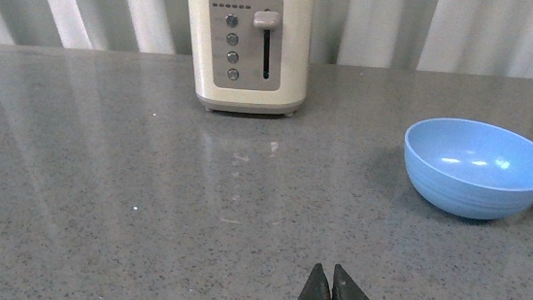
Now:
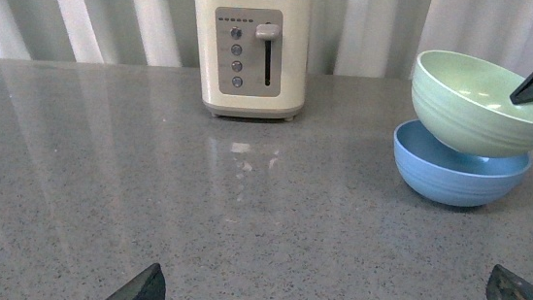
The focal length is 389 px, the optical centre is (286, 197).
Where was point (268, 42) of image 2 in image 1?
[267, 31]
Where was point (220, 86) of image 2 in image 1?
[215, 79]
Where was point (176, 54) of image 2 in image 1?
[169, 40]
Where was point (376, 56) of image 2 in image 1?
[382, 45]
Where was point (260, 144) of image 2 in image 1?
[258, 143]
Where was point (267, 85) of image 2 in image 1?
[266, 78]
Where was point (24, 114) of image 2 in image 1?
[3, 106]
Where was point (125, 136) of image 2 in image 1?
[112, 132]
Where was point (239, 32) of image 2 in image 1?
[235, 20]
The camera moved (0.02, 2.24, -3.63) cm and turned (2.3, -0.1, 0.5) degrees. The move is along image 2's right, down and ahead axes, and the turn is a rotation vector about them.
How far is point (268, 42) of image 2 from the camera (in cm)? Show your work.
Same point in image 1: (267, 31)
Lens distortion: small
Corrected for the turn = (267, 31) rotated by (-2.3, 0.1, -0.5) degrees = (267, 49)
Shift in y = 49 - 42 = 7 px, too small to triangulate
Estimated depth ~ 49.0 cm
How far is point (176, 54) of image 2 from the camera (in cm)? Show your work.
Same point in image 1: (169, 40)
Lens distortion: small
Corrected for the turn = (169, 40) rotated by (-2.3, 0.1, -0.5) degrees = (170, 59)
Shift in x = 170 - 176 = -6 px, too small to triangulate
Estimated depth ~ 78.5 cm
